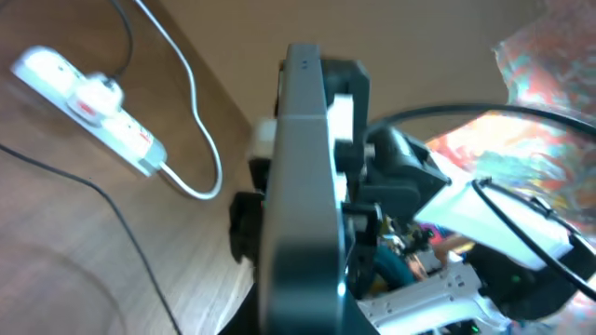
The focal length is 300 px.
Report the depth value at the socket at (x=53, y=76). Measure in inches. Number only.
14.8
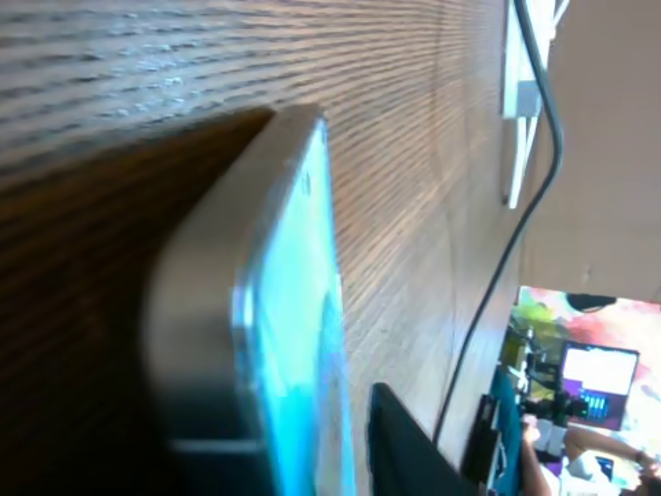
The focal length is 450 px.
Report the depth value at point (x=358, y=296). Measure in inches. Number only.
5.4
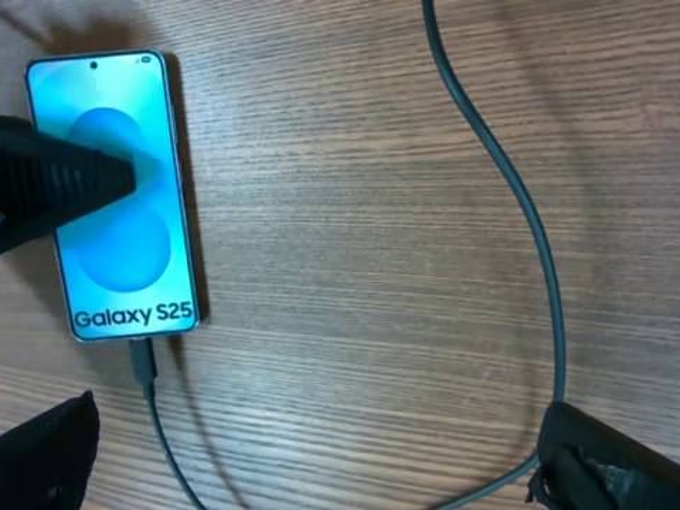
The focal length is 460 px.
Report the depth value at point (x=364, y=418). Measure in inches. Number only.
9.0
